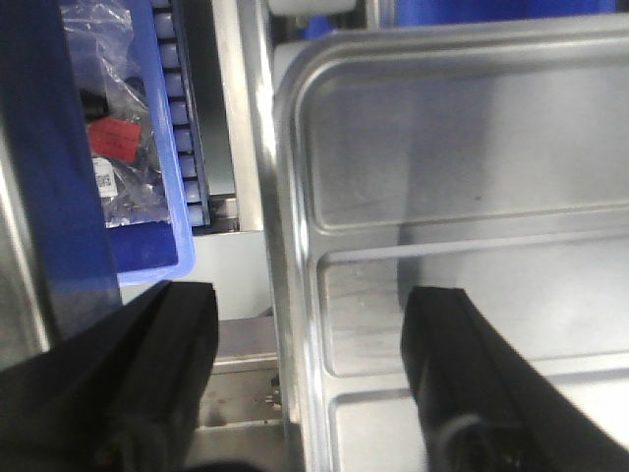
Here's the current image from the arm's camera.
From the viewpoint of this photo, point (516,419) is seventy-three millimetres away.
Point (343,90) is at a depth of one hundred nine millimetres.
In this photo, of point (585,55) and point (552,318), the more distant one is point (552,318).
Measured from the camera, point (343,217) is one hundred nineteen millimetres away.
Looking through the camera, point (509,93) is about one hundred twelve millimetres away.
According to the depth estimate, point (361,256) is one hundred twenty-three millimetres from the camera.
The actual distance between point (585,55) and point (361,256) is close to sixty-eight millimetres.
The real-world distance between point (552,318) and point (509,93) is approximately sixty-two millimetres.
